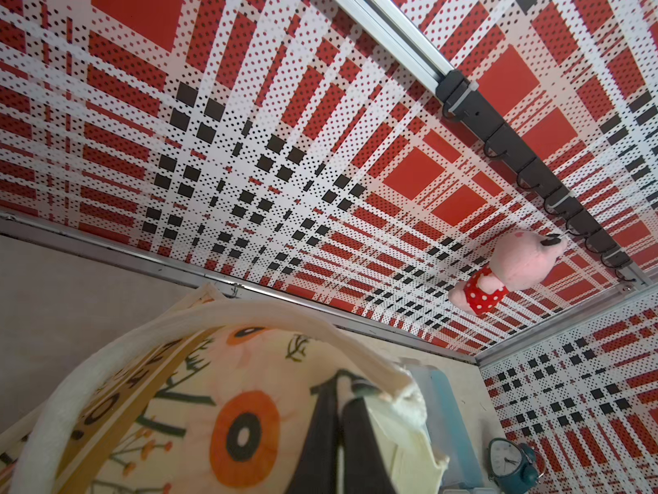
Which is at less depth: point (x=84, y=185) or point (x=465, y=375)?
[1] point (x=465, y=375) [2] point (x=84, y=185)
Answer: [2] point (x=84, y=185)
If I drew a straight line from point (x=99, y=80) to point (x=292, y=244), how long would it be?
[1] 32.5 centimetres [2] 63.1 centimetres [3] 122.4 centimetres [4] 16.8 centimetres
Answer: [1] 32.5 centimetres
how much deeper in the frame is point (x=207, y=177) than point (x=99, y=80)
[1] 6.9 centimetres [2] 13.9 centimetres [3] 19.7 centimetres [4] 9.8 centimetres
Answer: [4] 9.8 centimetres
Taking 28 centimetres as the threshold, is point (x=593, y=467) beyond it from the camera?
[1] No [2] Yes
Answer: [2] Yes
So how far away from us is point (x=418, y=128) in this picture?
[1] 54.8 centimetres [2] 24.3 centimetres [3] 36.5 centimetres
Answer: [3] 36.5 centimetres
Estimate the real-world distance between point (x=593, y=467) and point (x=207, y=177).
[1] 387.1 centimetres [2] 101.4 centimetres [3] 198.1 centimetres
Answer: [2] 101.4 centimetres
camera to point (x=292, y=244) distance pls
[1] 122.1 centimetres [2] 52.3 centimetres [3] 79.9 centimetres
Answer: [2] 52.3 centimetres
